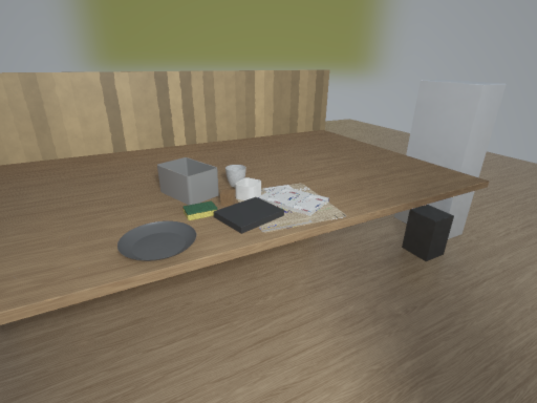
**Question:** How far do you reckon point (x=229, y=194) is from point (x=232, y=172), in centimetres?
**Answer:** 15.5cm

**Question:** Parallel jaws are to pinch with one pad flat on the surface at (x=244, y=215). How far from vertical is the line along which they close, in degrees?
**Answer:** 0°

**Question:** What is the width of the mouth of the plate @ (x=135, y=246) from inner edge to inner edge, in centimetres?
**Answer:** 18.7cm

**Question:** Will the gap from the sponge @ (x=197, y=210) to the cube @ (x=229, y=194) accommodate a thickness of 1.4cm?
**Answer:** Yes

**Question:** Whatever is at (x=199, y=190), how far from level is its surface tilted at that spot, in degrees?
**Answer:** 90°

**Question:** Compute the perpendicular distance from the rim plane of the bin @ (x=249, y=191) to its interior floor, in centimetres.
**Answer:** 4.4cm

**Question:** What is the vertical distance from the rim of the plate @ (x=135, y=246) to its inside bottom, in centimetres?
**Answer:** 1.9cm

